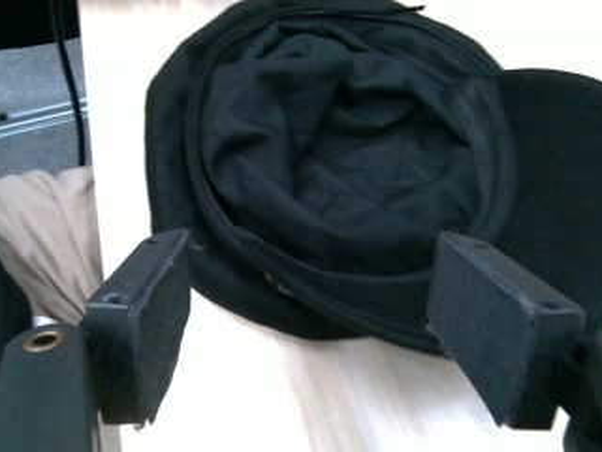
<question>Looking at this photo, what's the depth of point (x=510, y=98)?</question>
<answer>23.6 centimeters</answer>
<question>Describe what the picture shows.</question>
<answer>Two dark gripper fingers reach toward a black cloth item that looks like an upturned hat on a pale, wood-like surface.</answer>
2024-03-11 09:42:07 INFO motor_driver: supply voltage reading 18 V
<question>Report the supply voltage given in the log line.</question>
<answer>The supply voltage reading is 18 V.</answer>
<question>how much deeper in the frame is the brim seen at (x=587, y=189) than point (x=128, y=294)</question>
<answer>12.0 centimeters</answer>
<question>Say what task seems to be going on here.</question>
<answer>Picking up or handling a hat</answer>
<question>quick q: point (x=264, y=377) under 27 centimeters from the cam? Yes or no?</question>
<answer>yes</answer>
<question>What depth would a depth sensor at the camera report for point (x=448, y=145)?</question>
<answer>25.1 centimeters</answer>
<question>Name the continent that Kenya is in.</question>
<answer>Africa</answer>
